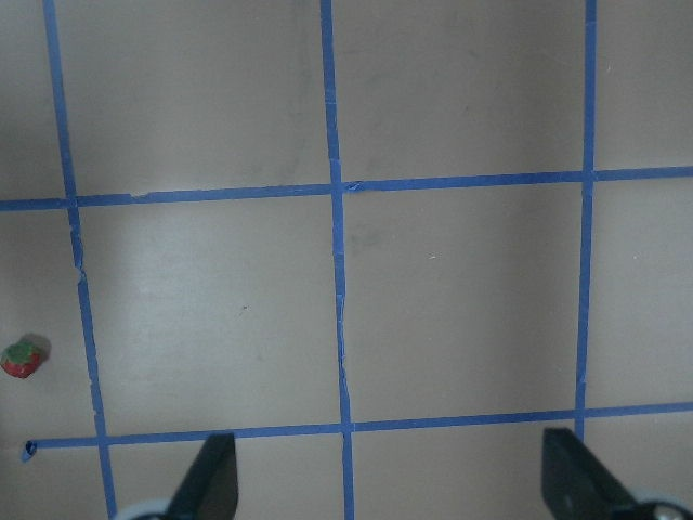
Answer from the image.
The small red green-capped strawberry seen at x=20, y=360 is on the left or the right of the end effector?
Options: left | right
left

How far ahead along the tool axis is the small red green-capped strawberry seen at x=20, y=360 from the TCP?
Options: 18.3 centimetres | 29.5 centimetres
29.5 centimetres

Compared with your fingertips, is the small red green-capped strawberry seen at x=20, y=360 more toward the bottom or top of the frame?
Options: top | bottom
top

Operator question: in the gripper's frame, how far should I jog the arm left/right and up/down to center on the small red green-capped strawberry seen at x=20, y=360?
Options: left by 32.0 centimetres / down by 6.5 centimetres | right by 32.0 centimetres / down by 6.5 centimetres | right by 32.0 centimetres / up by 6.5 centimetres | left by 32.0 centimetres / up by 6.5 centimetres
left by 32.0 centimetres / down by 6.5 centimetres

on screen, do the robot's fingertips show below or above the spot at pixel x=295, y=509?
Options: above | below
above

